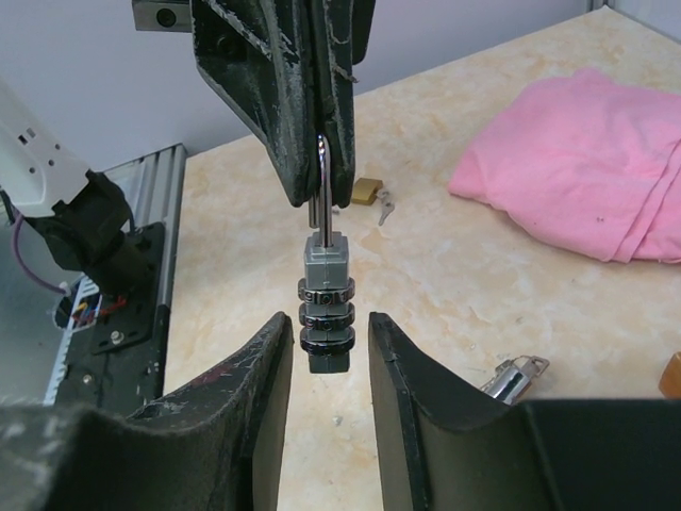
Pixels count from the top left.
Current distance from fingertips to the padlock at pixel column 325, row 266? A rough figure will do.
2 in.
